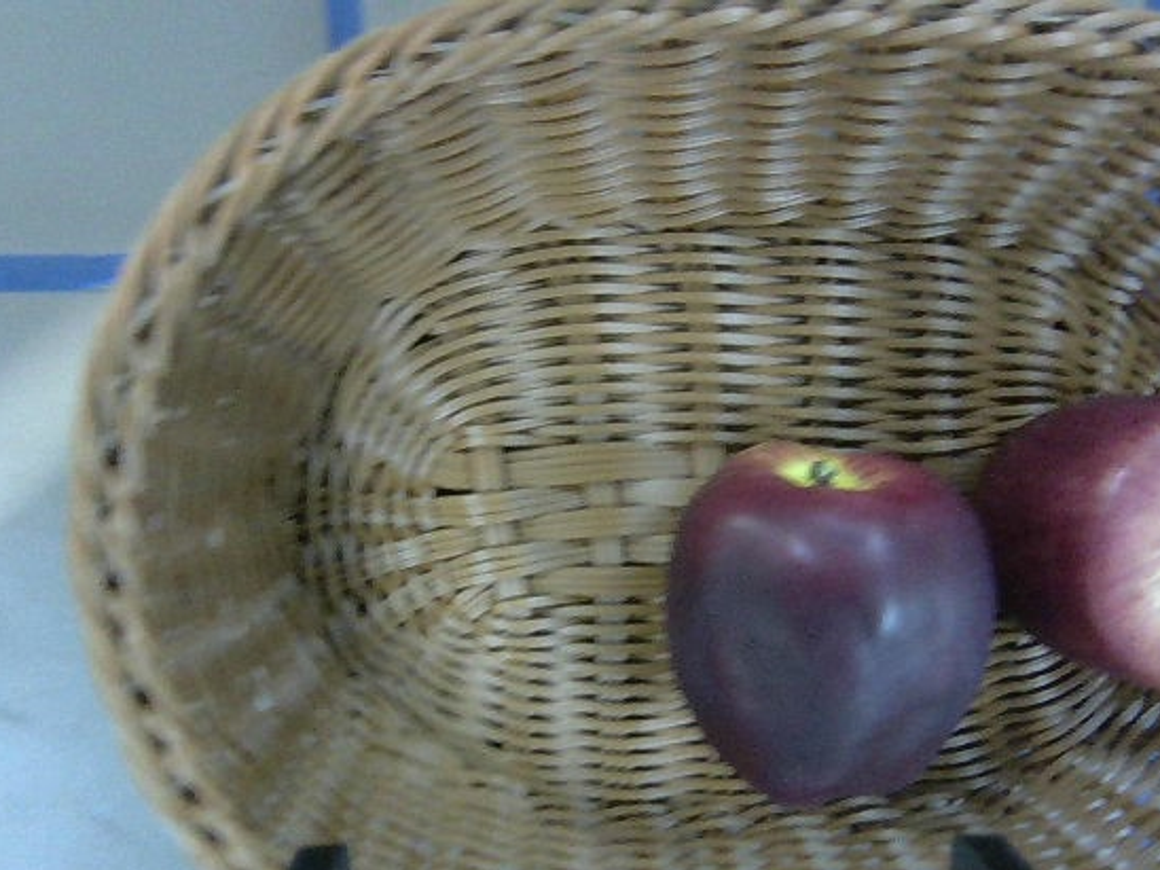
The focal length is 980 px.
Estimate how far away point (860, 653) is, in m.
0.221
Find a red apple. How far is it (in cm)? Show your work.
Position in the image: (828, 581)
Opposite edges: (830, 451), (830, 799)
Apparent span = 799 - 451 = 348 px
Real span: about 8.4 cm
Distance from the camera = focal length * real span / apparent span = 980 * 8.4 / 348 = 23.7 cm
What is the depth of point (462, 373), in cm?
27.6
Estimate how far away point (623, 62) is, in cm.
22.6
